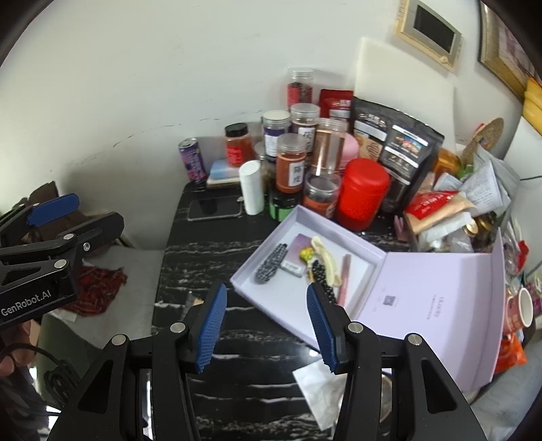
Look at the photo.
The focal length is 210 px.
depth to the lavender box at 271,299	0.386 m.
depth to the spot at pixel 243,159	0.507 m.
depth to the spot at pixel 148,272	0.739 m.
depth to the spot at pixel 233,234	0.485 m.
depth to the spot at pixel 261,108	0.457 m.
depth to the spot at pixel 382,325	0.255 m.
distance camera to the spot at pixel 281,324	0.349 m.
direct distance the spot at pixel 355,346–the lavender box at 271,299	0.331 m.
